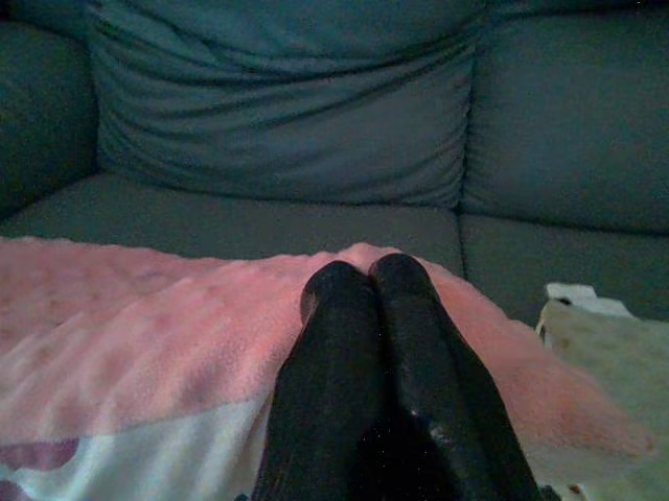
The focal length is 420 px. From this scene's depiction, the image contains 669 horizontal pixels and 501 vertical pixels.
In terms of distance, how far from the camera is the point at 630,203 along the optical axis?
455 mm

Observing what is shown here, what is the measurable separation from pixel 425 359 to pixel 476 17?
0.529 meters

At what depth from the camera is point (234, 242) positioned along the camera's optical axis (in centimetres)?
45.2

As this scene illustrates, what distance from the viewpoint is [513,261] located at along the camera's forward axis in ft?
1.414

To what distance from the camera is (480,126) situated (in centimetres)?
50.1

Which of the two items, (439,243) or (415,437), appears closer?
(415,437)

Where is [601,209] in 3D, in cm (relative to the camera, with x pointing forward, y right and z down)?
(46.5, 29.6, -4.1)

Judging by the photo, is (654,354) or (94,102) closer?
(654,354)

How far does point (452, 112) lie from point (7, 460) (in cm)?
50.0

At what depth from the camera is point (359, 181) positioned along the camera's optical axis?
0.503m

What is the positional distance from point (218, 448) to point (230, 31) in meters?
0.470

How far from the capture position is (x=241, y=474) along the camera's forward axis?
0.095 metres

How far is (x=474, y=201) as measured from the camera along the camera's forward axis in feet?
1.683

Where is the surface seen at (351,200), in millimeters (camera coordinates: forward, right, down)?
(511, 21, -54)

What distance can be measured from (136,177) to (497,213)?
1.511ft

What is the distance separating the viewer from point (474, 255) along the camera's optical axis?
44.5 cm

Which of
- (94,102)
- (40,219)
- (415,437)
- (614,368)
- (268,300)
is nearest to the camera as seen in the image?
(415,437)

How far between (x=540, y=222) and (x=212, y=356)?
473 millimetres

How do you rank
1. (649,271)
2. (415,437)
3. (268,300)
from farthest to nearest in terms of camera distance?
(649,271), (268,300), (415,437)

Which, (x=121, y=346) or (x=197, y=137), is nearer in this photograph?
(x=121, y=346)

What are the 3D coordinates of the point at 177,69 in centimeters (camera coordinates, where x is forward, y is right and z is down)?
(48.5, -18.2, -20.4)

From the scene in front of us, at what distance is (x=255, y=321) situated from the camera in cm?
10.7

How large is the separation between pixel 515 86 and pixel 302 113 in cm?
24.7
